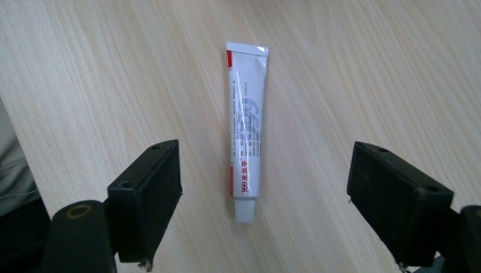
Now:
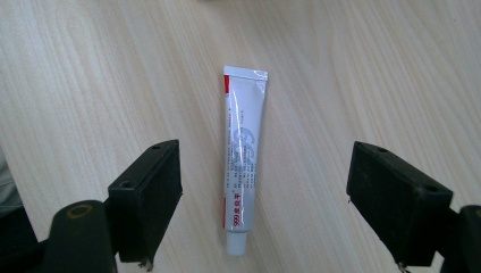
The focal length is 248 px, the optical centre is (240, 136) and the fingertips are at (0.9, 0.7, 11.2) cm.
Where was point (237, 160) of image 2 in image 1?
[243, 129]
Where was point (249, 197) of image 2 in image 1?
[255, 165]
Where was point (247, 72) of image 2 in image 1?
[249, 47]
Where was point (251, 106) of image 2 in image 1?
[253, 79]
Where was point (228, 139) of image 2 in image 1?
[233, 109]
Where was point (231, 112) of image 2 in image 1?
[235, 84]
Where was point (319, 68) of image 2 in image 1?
[317, 46]
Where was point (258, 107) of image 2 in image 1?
[260, 80]
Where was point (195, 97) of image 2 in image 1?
[199, 73]
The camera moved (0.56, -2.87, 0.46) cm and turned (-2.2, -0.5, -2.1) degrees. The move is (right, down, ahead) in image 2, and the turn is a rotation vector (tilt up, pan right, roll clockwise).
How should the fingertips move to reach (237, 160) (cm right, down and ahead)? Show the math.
Same point in image 1: (243, 129)
Lens distortion: small
Without the rotation = (243, 129) rotated by (2.2, 0.5, 2.1) degrees = (246, 120)
Shift in y = 120 - 160 = -40 px
Pixels from centre = 120 - 136 = -16 px
Depth = (focal length × move down - pixels from centre × move ahead) / shift = (248 × (-2.87) - (-16) × 0.46) / (-40) = (-711.76 - (-7.36)) / (-40) = -704.4 / (-40) = 17.6 cm
Right of the camera = (x - centre x) × depth / focal length = (237 - 240) × 17.6 / 248 = -0.2 cm
Down from the camera = (y - centre y) × depth / focal length = (160 - 136) × 17.6 / 248 = 1.7 cm
Offset = (right, down, depth) - fingertips = (-0.2, 1.7, 17.6) - (0.9, 0.7, 11.2) = (-1.1, 1.0, 6.4) cm
Would the fingertips close on that exact spot? no
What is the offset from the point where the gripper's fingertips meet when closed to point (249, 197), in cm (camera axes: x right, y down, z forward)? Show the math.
Same point in image 1: (255, 165)
Lens distortion: small
Without the rotation = (255, 165) rotated by (2.2, 0.5, 2.1) degrees = (256, 156)
Shift in y = 156 - 197 = -41 px
Pixels from centre = 156 - 136 = 20 px
Depth = (focal length × move down - pixels from centre × move ahead) / shift = (248 × (-2.87) - 20 × 0.46) / (-41) = (-711.76 - 9.2) / (-41) = -720.96 / (-41) = 17.6 cm
Right of the camera = (x - centre x) × depth / focal length = (249 - 240) × 17.6 / 248 = 0.6 cm
Down from the camera = (y - centre y) × depth / focal length = (197 - 136) × 17.6 / 248 = 4.3 cm
Offset = (right, down, depth) - fingertips = (0.6, 4.3, 17.6) - (0.9, 0.7, 11.2) = (-0.3, 3.6, 6.4) cm
Would the fingertips close on that exact spot? no
